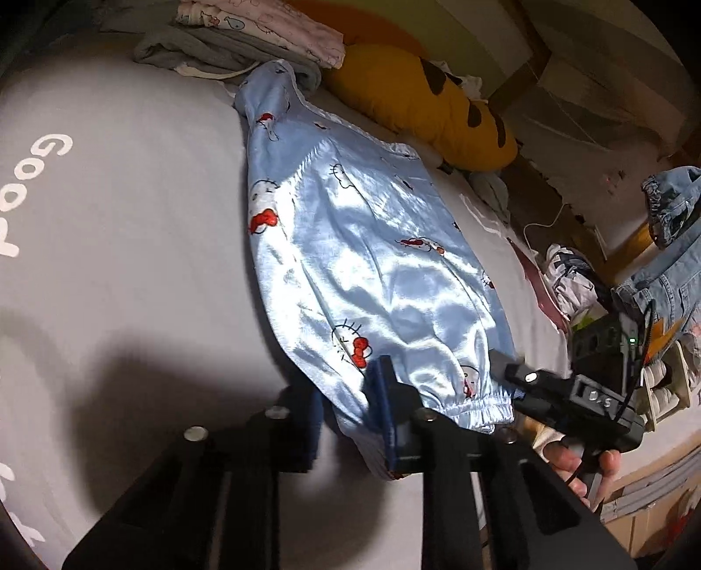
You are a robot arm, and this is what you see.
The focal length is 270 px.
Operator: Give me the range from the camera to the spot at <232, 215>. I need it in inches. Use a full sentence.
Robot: The spot at <232, 215> lies at roughly 5.3 in from the camera.
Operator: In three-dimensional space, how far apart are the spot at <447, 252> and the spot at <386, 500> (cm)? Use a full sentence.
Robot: A straight line from the spot at <447, 252> to the spot at <386, 500> would be 19.8 cm long.
